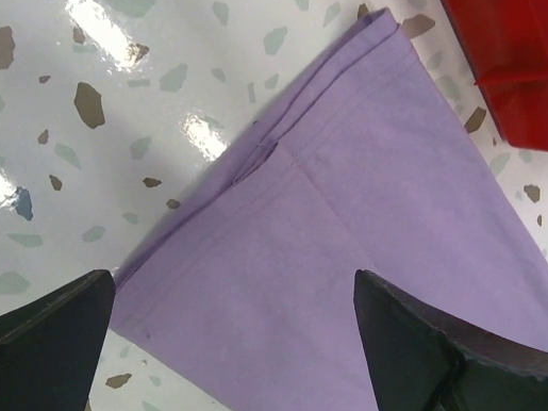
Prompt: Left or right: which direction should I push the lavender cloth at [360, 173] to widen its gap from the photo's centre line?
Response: right

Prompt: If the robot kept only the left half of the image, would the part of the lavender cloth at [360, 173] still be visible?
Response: no

